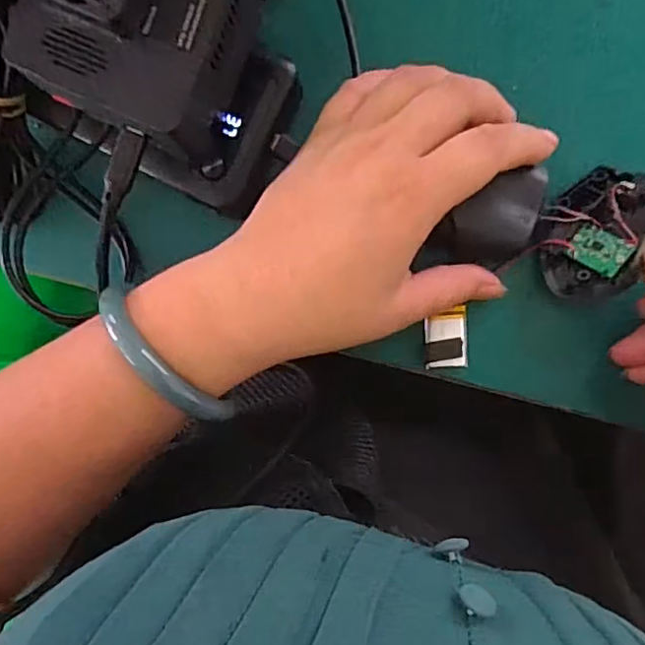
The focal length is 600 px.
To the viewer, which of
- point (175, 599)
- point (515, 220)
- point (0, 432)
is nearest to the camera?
point (175, 599)

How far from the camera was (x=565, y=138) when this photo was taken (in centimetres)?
28.9

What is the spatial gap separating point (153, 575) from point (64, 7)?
197mm

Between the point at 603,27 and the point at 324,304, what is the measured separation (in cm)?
18.5

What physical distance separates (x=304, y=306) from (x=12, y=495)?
13.9cm

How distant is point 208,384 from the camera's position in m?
0.242

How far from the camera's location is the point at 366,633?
15.5 cm

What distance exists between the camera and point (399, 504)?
0.264 metres

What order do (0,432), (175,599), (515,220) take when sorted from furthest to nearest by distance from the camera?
1. (515,220)
2. (0,432)
3. (175,599)

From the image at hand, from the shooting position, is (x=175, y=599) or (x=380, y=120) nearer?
(x=175, y=599)

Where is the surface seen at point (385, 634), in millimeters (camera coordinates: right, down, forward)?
(18, 88, 157)

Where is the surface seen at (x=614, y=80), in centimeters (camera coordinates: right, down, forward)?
(13.4, -10.8, 28.8)

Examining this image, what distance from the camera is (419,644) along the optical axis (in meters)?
0.158

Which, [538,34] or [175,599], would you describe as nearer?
[175,599]

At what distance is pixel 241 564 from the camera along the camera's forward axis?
16.3 centimetres

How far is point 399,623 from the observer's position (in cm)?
16.2

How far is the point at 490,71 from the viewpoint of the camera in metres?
0.294

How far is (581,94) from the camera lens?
0.949 feet

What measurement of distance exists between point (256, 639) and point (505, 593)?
8.8 centimetres

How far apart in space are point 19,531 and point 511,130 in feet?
0.840

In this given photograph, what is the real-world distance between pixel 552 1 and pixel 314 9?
109 millimetres

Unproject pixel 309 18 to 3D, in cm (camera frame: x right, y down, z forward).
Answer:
(-0.5, -14.0, 30.7)

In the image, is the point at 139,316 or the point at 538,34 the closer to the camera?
the point at 139,316
